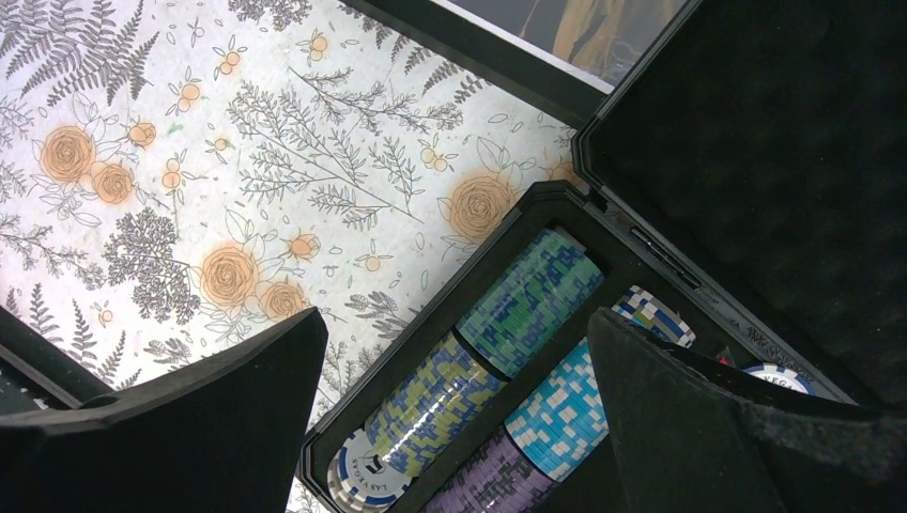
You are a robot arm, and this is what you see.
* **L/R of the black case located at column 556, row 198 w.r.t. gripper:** right
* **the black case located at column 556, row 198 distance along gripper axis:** 9.4 centimeters
